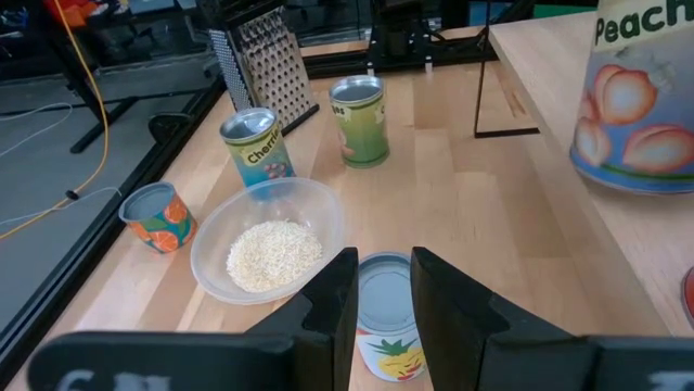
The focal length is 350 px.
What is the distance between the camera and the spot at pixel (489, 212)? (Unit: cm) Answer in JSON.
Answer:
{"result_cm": 38.3}
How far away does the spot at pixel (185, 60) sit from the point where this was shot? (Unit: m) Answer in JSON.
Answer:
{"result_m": 3.545}
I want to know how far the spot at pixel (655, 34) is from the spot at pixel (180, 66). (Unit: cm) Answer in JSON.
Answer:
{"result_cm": 398.3}
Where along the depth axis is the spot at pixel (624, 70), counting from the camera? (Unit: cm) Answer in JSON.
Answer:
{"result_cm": 14.6}
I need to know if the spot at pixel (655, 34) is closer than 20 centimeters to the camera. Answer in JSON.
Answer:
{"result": true}
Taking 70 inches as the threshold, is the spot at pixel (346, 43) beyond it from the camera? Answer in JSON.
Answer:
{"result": false}
